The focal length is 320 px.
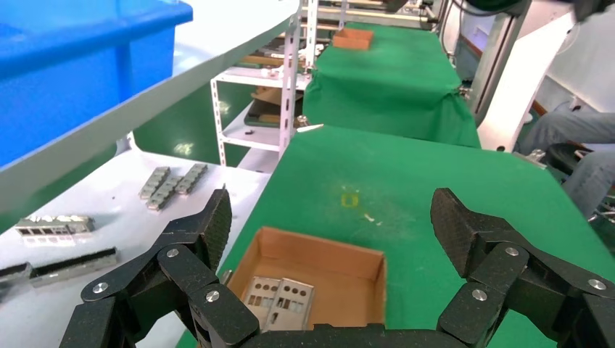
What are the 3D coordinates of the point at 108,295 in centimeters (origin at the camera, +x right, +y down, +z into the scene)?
(-5.7, 3.4, 8.9)

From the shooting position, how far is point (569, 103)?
2750 millimetres

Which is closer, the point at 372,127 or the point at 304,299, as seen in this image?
the point at 304,299

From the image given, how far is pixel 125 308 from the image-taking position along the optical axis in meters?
0.093

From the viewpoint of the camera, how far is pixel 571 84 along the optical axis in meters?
2.801

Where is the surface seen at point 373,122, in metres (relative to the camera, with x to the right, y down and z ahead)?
(0.268, -0.228, 1.308)

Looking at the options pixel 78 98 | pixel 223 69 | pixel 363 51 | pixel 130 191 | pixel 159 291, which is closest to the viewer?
pixel 159 291

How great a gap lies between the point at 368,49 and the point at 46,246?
140.4 cm

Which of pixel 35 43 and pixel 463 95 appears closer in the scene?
pixel 35 43

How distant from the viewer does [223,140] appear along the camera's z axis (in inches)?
64.43

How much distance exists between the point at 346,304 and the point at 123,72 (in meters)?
0.353

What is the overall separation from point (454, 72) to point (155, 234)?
1283 mm

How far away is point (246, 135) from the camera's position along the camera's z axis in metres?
1.650

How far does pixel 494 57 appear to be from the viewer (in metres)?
1.597

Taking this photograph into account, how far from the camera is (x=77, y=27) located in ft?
0.573

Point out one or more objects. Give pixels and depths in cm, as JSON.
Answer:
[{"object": "box", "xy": [320, 262], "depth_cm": 44.7}, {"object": "plates", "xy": [279, 300], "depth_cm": 40.3}]

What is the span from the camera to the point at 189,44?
0.352 m

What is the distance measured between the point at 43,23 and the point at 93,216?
482 mm
